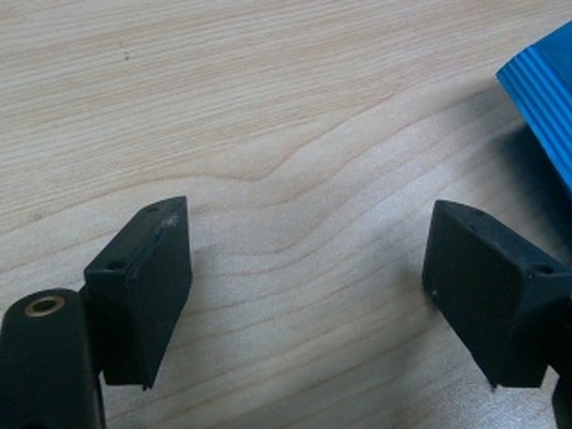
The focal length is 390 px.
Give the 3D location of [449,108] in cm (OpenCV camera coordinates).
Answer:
(5.7, -3.7, 13.7)

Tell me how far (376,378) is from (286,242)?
0.137ft

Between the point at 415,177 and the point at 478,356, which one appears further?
the point at 415,177

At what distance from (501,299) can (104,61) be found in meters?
0.149

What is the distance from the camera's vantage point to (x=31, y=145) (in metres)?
0.124

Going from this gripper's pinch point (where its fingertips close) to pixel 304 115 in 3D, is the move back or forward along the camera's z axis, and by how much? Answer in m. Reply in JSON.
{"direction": "forward", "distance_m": 0.020}

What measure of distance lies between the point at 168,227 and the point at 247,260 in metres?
0.033

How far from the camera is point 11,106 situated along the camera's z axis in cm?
13.2

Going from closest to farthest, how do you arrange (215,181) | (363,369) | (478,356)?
(478,356) → (363,369) → (215,181)

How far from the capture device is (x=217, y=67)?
14.4cm

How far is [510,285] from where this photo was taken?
0.218 feet

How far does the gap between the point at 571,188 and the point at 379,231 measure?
0.161ft

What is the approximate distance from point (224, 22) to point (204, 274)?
0.352 ft

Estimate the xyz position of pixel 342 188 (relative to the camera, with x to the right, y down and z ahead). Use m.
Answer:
(0.017, -0.008, 0.120)

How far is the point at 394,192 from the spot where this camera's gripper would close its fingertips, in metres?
0.031

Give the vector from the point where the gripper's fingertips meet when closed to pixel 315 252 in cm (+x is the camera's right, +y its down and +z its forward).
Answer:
(0.2, 0.3, -0.4)

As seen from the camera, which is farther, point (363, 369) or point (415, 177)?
point (415, 177)

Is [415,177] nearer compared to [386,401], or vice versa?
[386,401]

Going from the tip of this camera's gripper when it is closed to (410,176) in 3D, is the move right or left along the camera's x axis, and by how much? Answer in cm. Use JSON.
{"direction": "right", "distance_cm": 3.3}

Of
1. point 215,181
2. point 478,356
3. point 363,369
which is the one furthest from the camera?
point 215,181

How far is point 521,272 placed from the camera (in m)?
0.064

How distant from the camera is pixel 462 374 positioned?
9.5 centimetres

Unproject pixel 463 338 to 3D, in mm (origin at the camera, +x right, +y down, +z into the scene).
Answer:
(36, 25, 79)

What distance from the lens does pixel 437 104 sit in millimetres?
138

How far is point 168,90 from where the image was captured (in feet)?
0.451

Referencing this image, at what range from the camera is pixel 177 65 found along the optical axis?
144 millimetres

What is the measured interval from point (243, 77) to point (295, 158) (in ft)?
0.133
